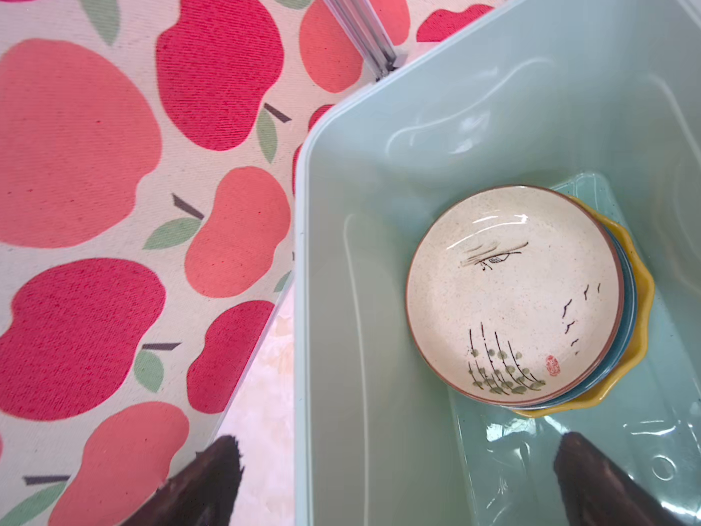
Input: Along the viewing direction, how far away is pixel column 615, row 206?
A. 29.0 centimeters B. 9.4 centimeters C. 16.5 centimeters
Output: A.
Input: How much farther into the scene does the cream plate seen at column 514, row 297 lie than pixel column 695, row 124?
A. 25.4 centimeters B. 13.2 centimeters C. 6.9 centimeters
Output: B.
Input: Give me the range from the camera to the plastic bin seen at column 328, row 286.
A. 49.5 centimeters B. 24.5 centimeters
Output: B.
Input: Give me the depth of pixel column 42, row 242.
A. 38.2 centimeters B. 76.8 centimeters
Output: A.
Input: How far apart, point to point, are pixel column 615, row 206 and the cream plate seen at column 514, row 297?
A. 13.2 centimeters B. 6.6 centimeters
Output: A.
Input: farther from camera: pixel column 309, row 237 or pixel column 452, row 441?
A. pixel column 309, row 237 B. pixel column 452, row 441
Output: B.
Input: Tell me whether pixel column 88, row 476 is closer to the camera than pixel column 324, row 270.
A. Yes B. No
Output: B.
